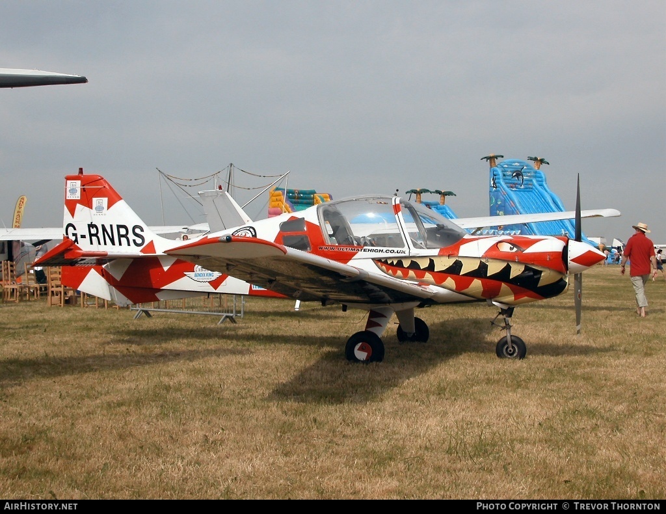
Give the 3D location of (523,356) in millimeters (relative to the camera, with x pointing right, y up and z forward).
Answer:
(2438, -1279, 7438)

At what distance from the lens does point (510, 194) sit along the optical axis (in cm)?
5203

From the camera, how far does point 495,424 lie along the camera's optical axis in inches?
189

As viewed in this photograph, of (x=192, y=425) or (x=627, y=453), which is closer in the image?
(x=627, y=453)

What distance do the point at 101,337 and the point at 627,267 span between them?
4096cm

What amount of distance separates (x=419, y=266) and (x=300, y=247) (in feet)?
5.26

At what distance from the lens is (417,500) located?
341 centimetres

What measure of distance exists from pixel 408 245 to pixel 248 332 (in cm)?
389

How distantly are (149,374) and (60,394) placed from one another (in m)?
1.09

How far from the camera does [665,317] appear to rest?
1216 centimetres

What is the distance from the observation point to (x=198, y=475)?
3.78 metres

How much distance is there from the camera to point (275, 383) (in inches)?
248

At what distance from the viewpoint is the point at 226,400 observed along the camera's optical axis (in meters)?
5.59

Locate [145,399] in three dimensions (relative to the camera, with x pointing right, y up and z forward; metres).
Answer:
(-1.82, -1.39, 5.64)

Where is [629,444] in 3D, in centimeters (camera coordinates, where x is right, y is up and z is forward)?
(218, -138, 427)

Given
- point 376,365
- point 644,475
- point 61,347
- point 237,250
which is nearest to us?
point 644,475

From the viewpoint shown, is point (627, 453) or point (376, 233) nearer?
point (627, 453)

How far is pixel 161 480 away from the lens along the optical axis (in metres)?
3.70

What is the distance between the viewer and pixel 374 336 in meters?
7.34

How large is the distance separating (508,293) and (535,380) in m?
1.25

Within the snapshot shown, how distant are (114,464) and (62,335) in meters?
6.56

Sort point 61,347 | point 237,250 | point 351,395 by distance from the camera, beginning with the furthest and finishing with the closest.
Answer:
point 61,347, point 351,395, point 237,250

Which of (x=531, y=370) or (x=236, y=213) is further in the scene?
(x=236, y=213)
